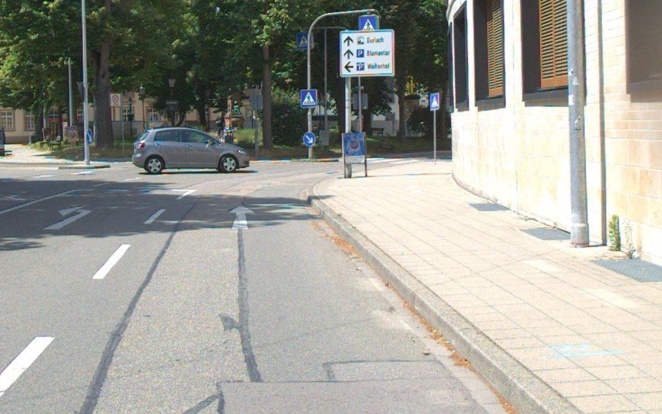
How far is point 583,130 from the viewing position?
11227 mm

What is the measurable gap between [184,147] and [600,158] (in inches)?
968

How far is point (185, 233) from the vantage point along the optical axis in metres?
14.4

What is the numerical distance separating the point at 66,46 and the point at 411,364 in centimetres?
4570

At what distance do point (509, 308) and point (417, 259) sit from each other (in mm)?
2928

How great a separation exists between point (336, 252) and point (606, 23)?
4020 millimetres

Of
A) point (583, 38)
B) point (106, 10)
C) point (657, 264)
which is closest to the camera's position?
point (657, 264)

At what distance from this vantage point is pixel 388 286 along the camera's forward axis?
9684 mm

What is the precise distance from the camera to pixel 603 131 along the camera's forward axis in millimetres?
11480

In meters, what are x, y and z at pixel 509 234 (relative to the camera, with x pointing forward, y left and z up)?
(12.59, -2.18, -0.31)

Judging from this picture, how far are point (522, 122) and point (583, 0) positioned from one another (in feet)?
13.2

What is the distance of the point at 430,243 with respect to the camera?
12.0 metres

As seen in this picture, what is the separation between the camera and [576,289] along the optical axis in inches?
336

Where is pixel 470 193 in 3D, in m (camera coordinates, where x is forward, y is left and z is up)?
(20.07, -2.73, 0.26)

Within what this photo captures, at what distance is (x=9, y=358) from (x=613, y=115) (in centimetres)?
715

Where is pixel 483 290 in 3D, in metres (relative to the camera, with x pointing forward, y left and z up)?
(8.60, -1.27, -0.66)

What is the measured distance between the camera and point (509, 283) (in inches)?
349

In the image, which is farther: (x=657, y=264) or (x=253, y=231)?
(x=253, y=231)

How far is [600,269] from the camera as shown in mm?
9480

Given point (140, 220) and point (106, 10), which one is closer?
point (140, 220)

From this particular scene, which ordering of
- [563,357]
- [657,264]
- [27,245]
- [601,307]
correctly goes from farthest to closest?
[27,245] → [657,264] → [601,307] → [563,357]

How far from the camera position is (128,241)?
13270mm

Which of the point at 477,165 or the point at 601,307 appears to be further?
the point at 477,165
